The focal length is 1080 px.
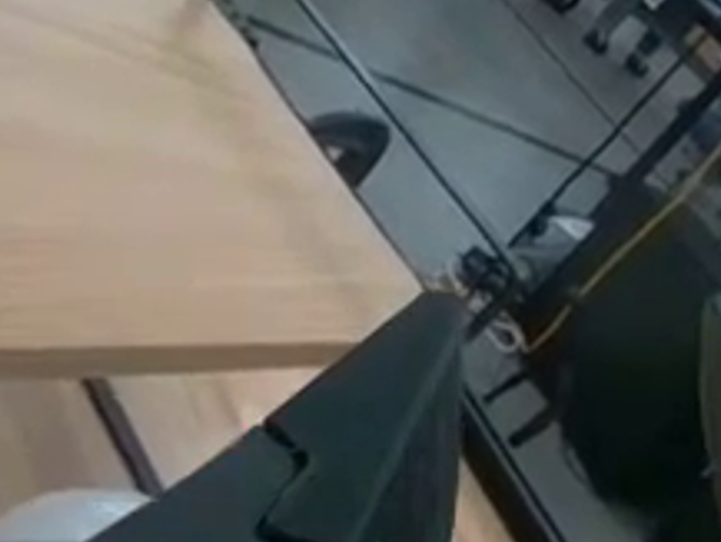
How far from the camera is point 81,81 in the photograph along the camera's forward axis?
0.364 meters

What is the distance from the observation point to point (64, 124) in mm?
339

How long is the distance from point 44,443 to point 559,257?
2.652 meters

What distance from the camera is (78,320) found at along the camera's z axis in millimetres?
272

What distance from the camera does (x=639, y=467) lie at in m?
2.564

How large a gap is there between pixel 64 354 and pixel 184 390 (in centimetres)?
26.4

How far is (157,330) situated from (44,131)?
81 mm

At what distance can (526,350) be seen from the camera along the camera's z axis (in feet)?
9.219

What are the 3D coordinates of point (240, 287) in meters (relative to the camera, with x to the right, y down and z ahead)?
(-0.034, 0.004, 0.327)

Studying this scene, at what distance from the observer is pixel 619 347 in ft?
8.506

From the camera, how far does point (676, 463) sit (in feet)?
8.373

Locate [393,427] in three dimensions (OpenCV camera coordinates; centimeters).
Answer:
(0.3, 1.1, 7.7)

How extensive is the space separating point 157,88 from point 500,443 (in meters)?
0.331

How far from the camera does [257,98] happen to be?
445 millimetres

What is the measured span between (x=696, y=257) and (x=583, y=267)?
1.238 feet

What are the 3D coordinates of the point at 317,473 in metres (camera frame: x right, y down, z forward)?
(-0.002, 0.012, 0.070)

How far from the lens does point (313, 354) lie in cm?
33.4
